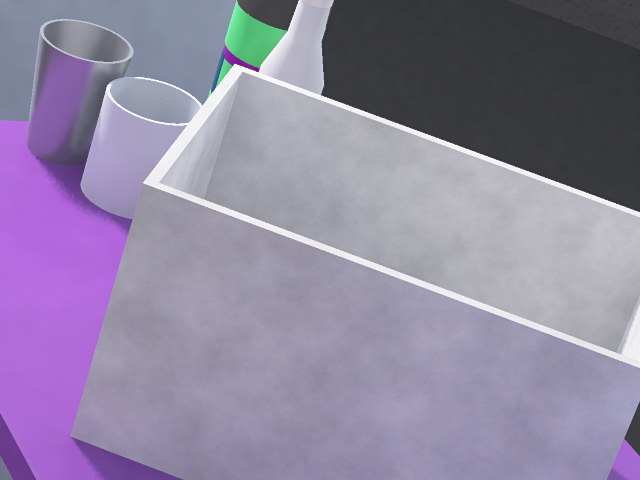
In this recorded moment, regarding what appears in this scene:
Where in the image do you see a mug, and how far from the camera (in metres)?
[133, 139], 1.992 metres

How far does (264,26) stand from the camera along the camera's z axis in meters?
2.102

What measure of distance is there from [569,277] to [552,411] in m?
0.252

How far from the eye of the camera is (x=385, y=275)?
1586 millimetres

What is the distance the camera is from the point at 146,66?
2566 mm

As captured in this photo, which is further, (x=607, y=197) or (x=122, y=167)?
(x=607, y=197)

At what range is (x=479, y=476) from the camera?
1.634 m

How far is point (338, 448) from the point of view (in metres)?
1.650

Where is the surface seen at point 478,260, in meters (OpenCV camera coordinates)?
(0.129, 0.017, 1.843)

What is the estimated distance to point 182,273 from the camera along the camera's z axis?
1.621 m

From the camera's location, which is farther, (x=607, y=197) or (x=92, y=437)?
(x=607, y=197)

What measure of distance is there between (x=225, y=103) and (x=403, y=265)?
0.204 meters

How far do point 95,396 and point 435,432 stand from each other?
0.255 metres

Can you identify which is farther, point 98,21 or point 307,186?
point 98,21

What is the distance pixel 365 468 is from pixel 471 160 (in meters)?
0.293

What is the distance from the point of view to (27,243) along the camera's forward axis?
193.4 cm

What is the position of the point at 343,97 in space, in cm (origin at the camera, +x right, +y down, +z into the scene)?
(4.6, -28.1, 445.9)

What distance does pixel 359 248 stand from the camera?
1862 millimetres
